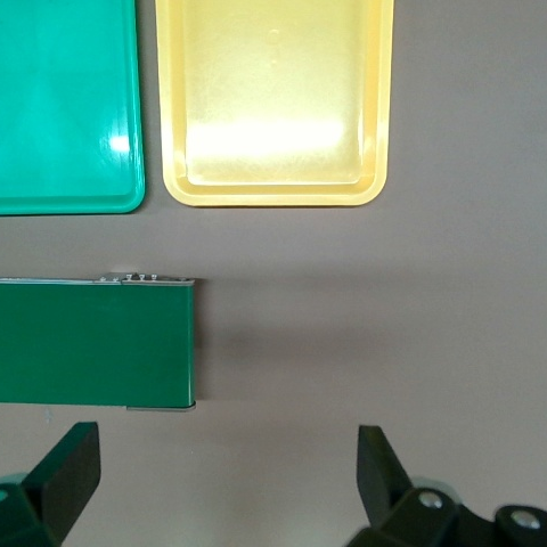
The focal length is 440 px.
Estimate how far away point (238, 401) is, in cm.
59.7
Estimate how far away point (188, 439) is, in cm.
60.9
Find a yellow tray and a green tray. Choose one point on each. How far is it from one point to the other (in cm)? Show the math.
Yellow tray: pixel (275, 86), depth: about 52.4 cm
Green tray: pixel (32, 90), depth: about 53.2 cm
Gap across the image: about 29.5 cm
Depth gap = 53.2 - 52.4 = 0.8 cm
Straight-line distance = sqrt(gap across the image^2 + depth gap^2) = sqrt(29.5^2 + 0.8^2) = 29.5 cm
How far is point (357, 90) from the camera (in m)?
0.523
